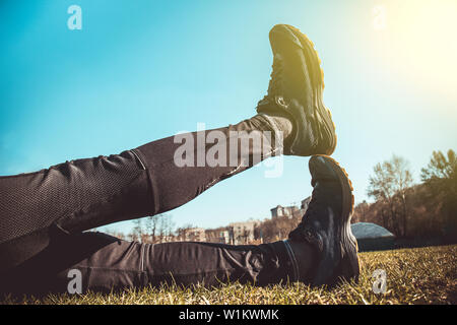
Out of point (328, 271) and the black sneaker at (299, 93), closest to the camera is point (328, 271).
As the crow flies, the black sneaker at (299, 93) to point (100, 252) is 46.7cm.
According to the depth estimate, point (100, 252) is 38.6cm from the camera.
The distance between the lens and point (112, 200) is 32.9cm.
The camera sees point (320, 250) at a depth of 42.9cm.
